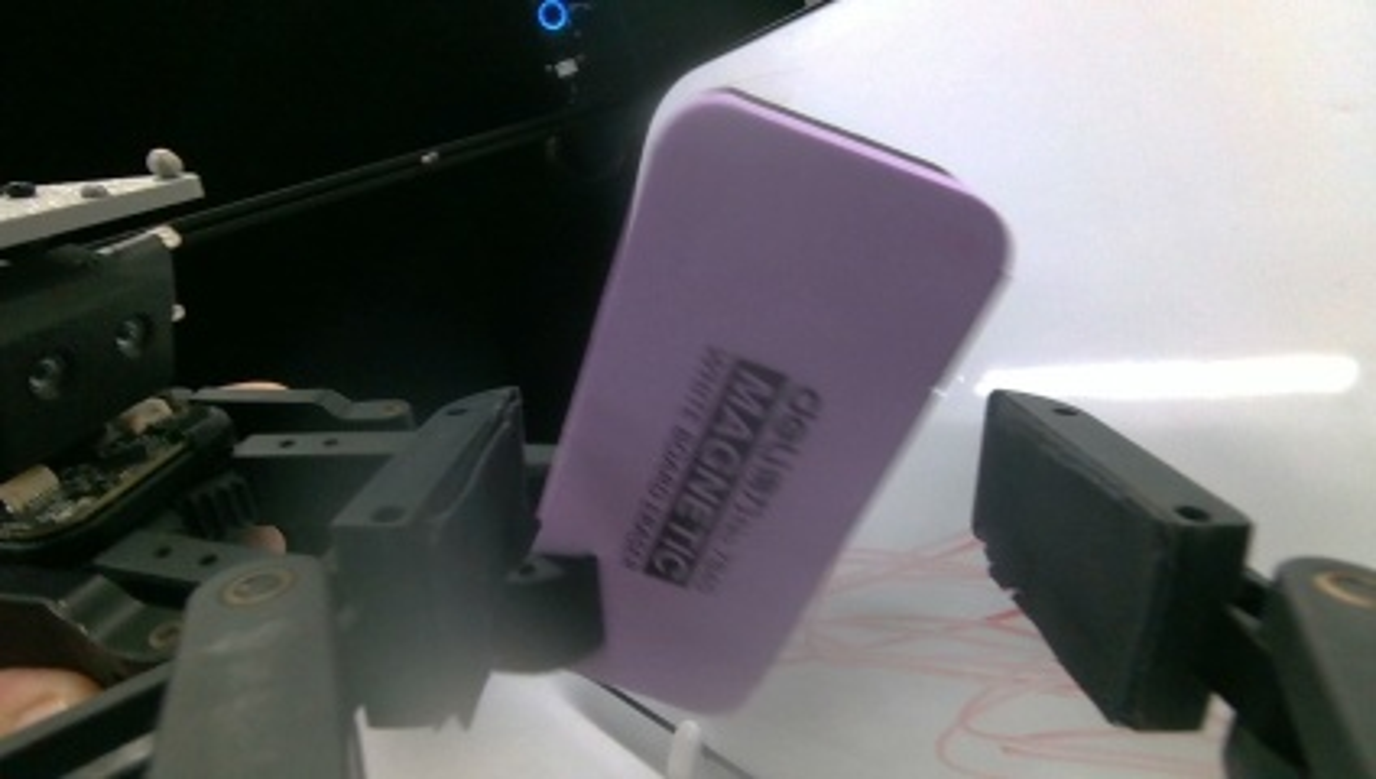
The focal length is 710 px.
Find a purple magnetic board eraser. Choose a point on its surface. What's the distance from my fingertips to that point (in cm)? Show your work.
Where the fingertips would meet: pixel (742, 430), depth ≈ 11.2 cm
Purple magnetic board eraser: pixel (816, 251), depth ≈ 9.6 cm
Forward = object depth - fingertip depth = 9.6 - 11.2 = -1.6 cm
Right of the fingertips ≈ 0.9 cm
Down from the fingertips ≈ -2.5 cm
Distance = sqrt(forward^2 + right^2 + down^2) = sqrt((-1.6)^2 + 0.9^2 + (-2.5)^2) = 3.1 cm
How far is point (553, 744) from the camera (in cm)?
31.1
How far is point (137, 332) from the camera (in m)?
0.157
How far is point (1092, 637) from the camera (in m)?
0.089
